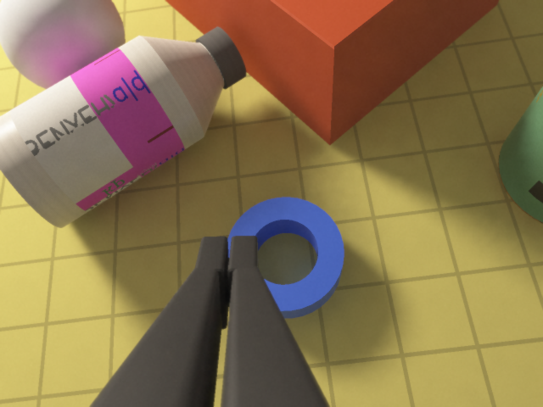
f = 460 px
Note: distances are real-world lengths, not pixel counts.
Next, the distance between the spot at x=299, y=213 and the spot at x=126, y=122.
9.1 centimetres
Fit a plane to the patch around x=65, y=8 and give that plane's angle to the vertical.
54 deg
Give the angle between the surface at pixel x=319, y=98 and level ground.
90 deg
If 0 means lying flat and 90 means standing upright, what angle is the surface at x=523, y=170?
90 deg
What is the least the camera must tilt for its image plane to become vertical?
66 deg
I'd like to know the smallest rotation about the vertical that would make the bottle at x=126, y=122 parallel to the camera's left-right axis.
35 deg
